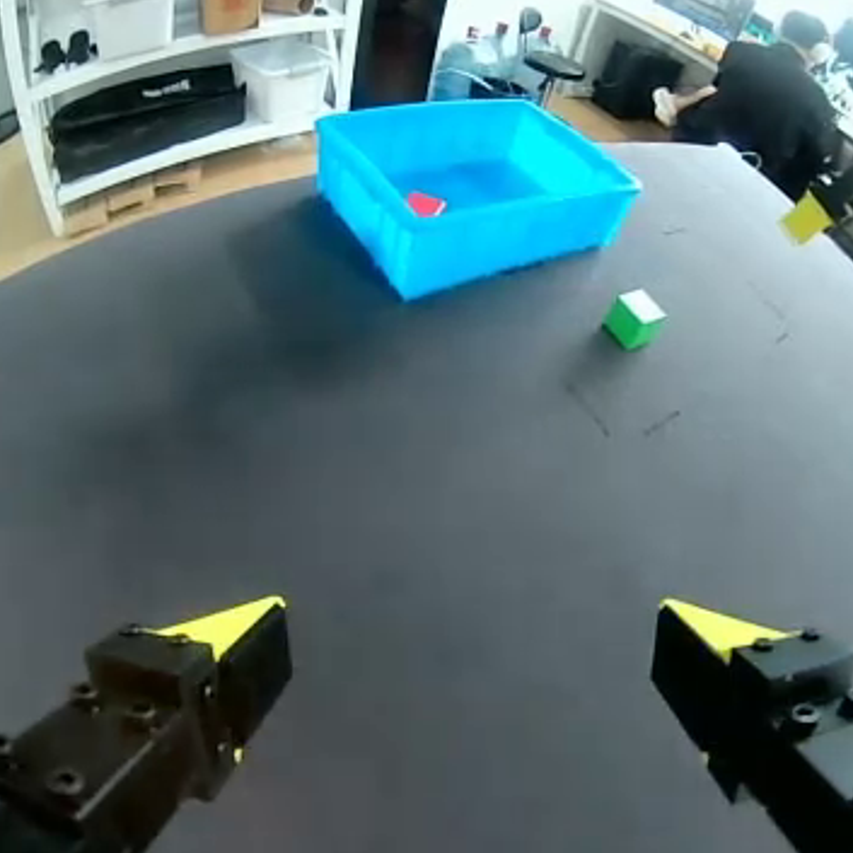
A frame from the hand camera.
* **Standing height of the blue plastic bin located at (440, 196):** 72 millimetres
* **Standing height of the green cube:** 29 millimetres
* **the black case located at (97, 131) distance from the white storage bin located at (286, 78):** 668 millimetres
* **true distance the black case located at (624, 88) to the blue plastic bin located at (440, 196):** 2600 millimetres
